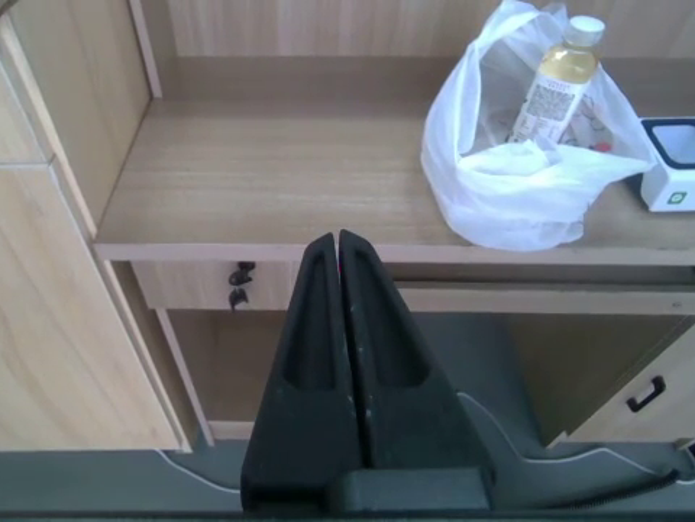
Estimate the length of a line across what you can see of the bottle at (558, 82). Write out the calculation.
True size: about 5.4 cm
Opposite edges: (537, 72), (583, 95)
Size in pixels = sqrt((583 - 537)^2 + (95 - 72)^2) = 51 px
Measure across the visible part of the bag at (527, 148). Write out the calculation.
True size: about 22.6 cm
Opposite edges: (464, 56), (583, 228)
Size in pixels = sqrt((583 - 464)^2 + (228 - 56)^2) = 209 px
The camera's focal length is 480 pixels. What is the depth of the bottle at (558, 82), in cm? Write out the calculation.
Distance = focal length * true size / size in pixels = 480 * 5.4 / 51 = 50.8 cm
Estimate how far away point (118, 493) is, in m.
0.923
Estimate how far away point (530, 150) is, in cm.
45.4
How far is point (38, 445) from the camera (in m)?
0.888
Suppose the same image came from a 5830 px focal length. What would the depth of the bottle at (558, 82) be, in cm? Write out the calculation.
Distance = focal length * true size / size in pixels = 5830 * 5.4 / 51 = 617.3 cm
